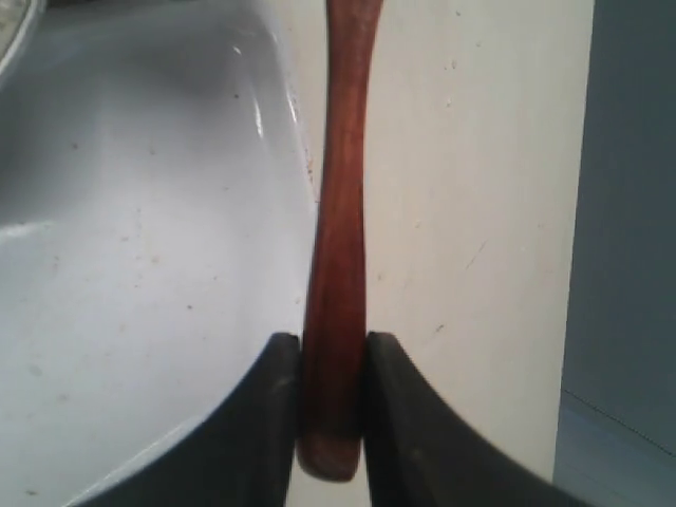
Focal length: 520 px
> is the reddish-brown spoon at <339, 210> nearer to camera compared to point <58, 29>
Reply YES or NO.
YES
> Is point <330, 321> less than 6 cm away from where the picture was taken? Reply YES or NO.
NO
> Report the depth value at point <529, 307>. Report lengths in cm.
43.2 cm
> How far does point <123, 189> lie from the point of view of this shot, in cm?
19.1 cm
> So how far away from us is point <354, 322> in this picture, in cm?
10.6 cm
